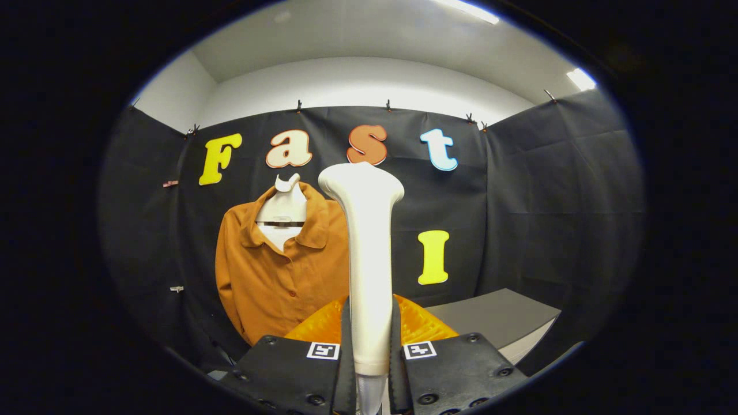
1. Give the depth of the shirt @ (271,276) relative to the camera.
37.8 centimeters
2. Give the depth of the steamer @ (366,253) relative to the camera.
11.7 centimeters
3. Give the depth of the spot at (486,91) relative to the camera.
121.3 centimeters
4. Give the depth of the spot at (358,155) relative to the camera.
84.9 centimeters
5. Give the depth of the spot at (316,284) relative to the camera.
38.7 centimeters
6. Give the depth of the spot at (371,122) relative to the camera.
87.5 centimeters
